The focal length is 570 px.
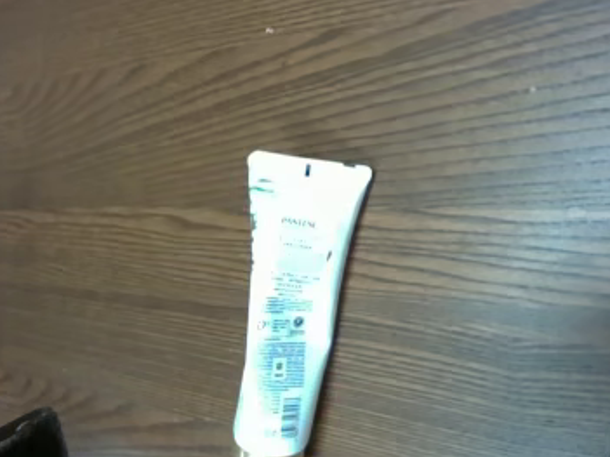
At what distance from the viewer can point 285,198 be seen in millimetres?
353

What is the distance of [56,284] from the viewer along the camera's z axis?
53.6 cm

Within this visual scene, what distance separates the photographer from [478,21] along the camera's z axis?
32.5 cm

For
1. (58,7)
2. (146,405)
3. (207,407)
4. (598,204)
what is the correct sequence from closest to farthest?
(598,204)
(207,407)
(146,405)
(58,7)

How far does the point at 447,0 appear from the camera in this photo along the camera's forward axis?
13.21 inches

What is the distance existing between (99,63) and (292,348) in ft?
1.04

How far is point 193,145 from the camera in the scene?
1.460 feet

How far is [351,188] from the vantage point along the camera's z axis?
35.6 cm

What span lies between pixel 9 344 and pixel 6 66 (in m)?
0.28

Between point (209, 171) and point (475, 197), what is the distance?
0.676 feet

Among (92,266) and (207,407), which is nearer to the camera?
(207,407)

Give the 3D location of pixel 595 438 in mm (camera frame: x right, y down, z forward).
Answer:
(156, 113, 291)

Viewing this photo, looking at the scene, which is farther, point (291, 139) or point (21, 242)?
point (21, 242)

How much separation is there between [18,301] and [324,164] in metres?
0.38

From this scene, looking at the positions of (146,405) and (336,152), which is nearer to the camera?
(336,152)

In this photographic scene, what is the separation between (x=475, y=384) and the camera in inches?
12.85

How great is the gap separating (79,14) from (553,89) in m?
0.42

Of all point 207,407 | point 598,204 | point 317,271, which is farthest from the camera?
point 207,407

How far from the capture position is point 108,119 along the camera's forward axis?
0.50 meters

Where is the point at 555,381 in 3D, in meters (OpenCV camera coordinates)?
(0.138, 0.084, 0.302)

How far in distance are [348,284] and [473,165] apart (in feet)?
0.36

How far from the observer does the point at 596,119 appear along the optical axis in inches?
11.46

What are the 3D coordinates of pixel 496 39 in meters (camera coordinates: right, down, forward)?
(0.111, -0.109, 0.320)
